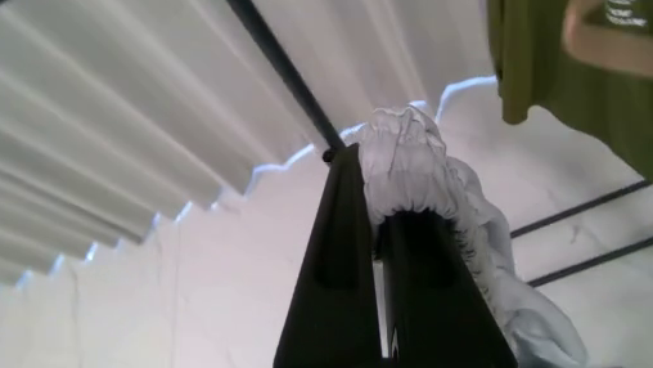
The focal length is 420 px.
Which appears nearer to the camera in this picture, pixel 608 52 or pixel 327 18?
pixel 608 52

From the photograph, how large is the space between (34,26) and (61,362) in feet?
4.268

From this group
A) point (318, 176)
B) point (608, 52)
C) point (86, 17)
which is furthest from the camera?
point (318, 176)

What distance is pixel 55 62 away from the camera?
3.604 feet

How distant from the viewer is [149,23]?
108.9cm

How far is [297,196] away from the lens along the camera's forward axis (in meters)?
1.576

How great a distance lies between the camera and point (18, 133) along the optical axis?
124.8cm

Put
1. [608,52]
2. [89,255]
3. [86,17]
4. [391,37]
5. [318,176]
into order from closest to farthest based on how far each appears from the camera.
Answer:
[608,52] < [86,17] < [391,37] < [318,176] < [89,255]

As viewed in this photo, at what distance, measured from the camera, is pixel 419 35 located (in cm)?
124.0

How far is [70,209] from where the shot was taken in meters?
1.545

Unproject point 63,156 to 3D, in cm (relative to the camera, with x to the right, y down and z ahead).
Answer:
(-86.1, -9.1, 136.0)

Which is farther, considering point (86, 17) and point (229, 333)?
point (229, 333)

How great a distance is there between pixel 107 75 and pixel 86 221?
2.335 feet

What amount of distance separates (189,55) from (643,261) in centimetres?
131.9

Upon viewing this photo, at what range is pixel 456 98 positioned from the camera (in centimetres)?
148.6

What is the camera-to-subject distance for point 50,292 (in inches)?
74.18

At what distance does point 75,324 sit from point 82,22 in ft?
4.146

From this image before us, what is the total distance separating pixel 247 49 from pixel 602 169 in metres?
1.064

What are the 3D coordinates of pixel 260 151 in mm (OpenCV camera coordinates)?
(-251, -125, 1591)

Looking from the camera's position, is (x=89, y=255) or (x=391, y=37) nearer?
(x=391, y=37)

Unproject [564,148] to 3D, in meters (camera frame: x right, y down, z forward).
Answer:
(0.719, -0.106, 1.235)

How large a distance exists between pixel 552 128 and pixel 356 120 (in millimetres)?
649

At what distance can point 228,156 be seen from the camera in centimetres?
157.4
